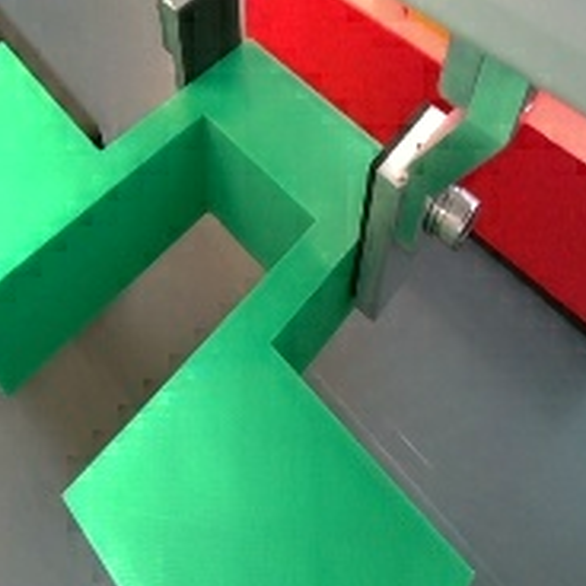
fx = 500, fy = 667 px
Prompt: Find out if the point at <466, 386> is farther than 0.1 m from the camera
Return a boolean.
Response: true

